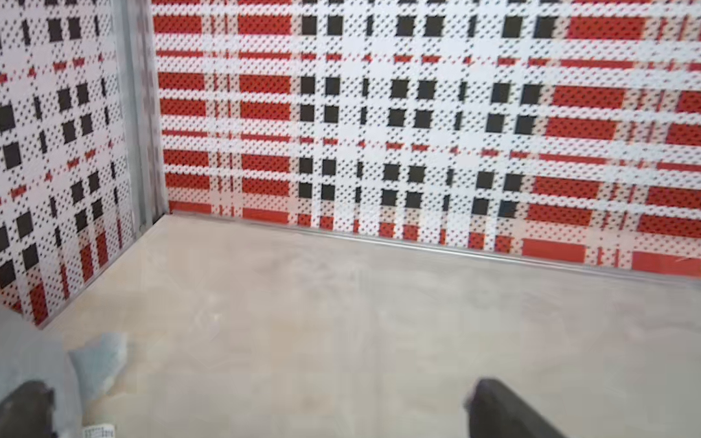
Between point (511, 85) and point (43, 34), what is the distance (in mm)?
495

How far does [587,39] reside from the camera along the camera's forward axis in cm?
49.6

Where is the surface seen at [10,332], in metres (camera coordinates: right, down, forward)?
(-0.183, 0.059, 0.210)

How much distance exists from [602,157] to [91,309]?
0.560 metres

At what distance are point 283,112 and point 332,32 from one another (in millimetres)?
110

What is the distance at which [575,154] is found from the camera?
55.1 cm

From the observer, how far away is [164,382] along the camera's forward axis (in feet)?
1.068

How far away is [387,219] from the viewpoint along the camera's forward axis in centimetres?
60.1

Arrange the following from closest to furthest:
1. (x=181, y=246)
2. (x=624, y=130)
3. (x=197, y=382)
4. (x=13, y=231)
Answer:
(x=197, y=382)
(x=13, y=231)
(x=181, y=246)
(x=624, y=130)

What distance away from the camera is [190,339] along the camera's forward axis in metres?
0.368

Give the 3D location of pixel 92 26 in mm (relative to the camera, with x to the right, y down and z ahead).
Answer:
(-285, -199, 415)

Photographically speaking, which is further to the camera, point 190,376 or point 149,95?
point 149,95

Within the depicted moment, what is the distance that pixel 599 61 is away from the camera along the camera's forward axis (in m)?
0.507

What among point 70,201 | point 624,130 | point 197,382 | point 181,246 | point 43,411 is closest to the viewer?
point 43,411

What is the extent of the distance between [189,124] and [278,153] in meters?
0.128

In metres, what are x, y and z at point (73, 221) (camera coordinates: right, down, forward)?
(-0.308, 0.005, 0.438)

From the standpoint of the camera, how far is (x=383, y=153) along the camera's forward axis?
56.1cm

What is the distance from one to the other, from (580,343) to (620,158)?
225 mm

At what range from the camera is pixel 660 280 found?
53.5 centimetres

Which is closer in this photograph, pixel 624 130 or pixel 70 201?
pixel 70 201

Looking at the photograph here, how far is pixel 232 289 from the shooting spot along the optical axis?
17.08 inches

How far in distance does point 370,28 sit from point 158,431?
42.1cm

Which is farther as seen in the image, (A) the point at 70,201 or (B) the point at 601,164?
(B) the point at 601,164
